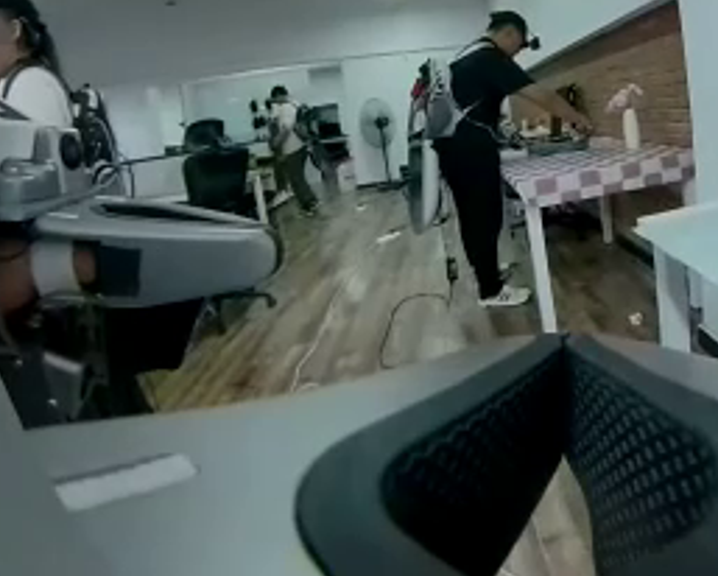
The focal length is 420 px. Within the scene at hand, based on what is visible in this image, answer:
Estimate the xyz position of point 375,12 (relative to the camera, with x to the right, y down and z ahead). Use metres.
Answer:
(-0.044, -3.369, 4.764)

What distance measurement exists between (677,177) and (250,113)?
5461 mm

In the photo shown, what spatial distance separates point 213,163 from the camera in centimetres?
259.4

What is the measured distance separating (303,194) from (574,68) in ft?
12.830

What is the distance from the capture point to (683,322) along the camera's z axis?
2.479ft

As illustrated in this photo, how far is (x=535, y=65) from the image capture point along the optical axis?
124.24 inches

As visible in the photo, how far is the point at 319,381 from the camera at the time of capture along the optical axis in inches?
79.51

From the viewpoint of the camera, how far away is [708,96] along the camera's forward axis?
0.863 m

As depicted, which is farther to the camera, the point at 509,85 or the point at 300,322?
the point at 300,322

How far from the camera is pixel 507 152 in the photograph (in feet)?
6.966

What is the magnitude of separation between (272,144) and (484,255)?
162.28 inches

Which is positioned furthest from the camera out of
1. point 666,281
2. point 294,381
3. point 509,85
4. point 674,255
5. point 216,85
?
point 216,85

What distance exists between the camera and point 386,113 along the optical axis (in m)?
5.222

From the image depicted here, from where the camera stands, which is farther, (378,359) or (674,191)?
(378,359)

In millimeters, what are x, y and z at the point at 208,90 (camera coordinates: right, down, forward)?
(-2182, -2421, 5642)

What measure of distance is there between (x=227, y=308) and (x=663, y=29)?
3.035 meters

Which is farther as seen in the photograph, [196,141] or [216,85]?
[216,85]

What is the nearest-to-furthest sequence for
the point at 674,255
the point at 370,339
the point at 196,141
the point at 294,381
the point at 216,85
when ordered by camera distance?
the point at 674,255, the point at 294,381, the point at 370,339, the point at 196,141, the point at 216,85

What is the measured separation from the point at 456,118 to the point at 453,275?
1135 millimetres

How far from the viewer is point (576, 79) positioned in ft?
8.152

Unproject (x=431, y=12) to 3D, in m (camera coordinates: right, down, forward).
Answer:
(0.665, -3.385, 4.594)

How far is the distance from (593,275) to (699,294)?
70.8cm

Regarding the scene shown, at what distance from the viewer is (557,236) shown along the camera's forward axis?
288.9 cm
